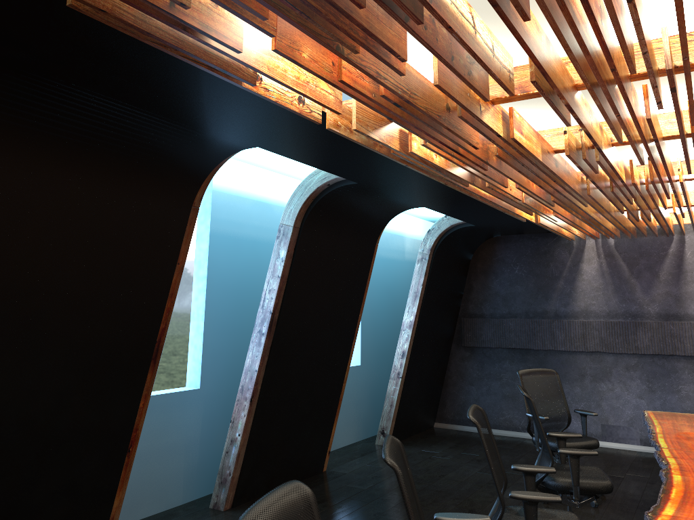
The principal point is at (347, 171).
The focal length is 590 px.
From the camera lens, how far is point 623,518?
18.0 ft

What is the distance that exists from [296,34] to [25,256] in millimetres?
2302

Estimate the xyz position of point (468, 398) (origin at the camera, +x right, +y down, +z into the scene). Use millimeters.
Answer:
(1943, 3638, 9495)

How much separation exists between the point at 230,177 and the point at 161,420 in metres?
2.64

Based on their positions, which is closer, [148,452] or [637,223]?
[148,452]

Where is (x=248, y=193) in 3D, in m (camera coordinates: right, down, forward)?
(-1.18, 0.28, 7.11)

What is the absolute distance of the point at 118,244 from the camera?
4153mm

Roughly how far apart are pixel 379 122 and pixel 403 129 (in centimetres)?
35

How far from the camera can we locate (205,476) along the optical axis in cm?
605

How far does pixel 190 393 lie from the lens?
6.00m

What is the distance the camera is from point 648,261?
28.1 ft

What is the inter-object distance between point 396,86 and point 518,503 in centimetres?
497

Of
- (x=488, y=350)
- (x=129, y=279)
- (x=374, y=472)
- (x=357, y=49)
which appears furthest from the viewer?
(x=488, y=350)

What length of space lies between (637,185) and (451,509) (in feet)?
11.5

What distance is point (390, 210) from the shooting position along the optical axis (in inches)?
270

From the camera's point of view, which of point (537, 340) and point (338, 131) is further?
point (537, 340)

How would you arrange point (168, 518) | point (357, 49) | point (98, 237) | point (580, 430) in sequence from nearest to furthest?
point (357, 49), point (98, 237), point (168, 518), point (580, 430)

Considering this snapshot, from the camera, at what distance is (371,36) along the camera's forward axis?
7.66 ft

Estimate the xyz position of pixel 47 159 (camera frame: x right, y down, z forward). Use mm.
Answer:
(-1823, -70, 3621)

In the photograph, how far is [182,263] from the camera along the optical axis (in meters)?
4.70

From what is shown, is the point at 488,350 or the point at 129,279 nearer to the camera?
the point at 129,279

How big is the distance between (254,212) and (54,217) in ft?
11.5

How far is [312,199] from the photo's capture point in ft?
19.2
